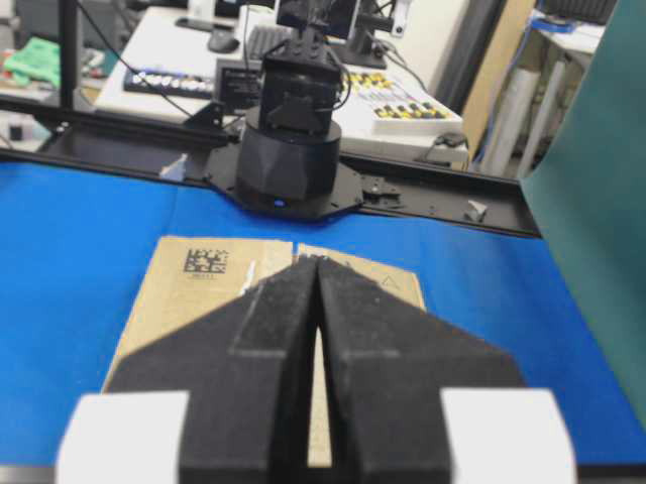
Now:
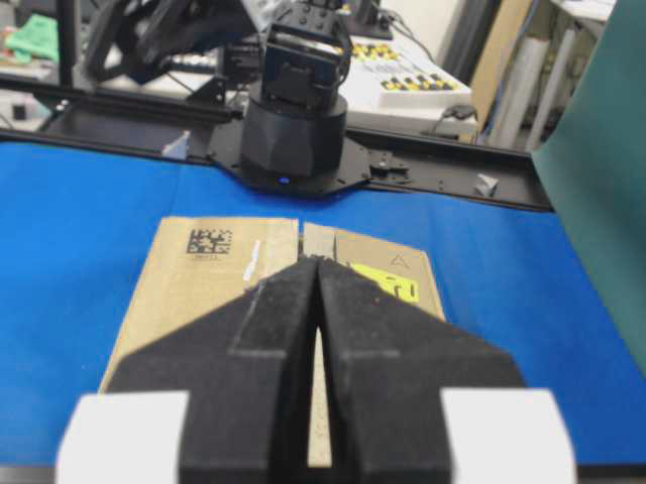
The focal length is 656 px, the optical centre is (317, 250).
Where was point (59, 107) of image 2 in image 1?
[59, 129]
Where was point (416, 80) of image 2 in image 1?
[408, 108]
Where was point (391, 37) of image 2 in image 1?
[384, 67]
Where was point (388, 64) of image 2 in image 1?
[381, 92]
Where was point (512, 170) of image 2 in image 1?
[501, 197]
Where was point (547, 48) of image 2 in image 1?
[538, 80]
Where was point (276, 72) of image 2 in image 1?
[274, 98]
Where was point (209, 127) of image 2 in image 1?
[206, 151]
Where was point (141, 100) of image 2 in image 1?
[141, 123]
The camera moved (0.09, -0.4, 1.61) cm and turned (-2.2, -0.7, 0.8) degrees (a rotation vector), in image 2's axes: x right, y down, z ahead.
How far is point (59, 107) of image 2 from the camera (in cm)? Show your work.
Same point in image 1: (59, 129)
Lens distortion: small
Without the rotation = (59, 129) rotated by (2.2, 0.7, -0.8) degrees = (64, 107)
Parallax in x = 64 - 59 = 5 px, too small to triangulate
Depth by eye ≈ 89.5 cm
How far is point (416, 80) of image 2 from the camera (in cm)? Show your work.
Same point in image 1: (408, 108)
Lens distortion: small
Without the rotation = (408, 108) rotated by (2.2, 0.7, -0.8) degrees = (415, 80)
Parallax in x = 415 - 416 = -1 px, too small to triangulate
Depth by eye ≈ 133.7 cm
